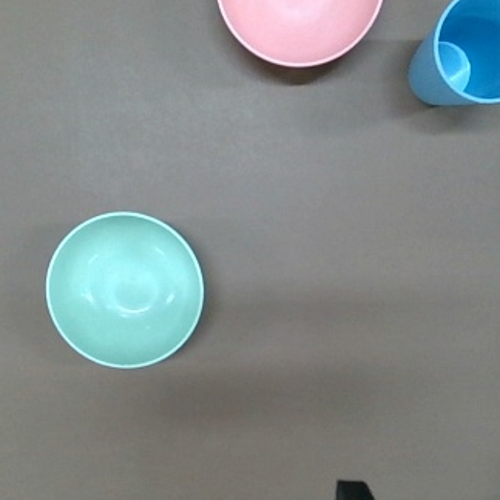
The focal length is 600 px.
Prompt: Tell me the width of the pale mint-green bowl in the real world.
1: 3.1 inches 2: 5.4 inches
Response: 2

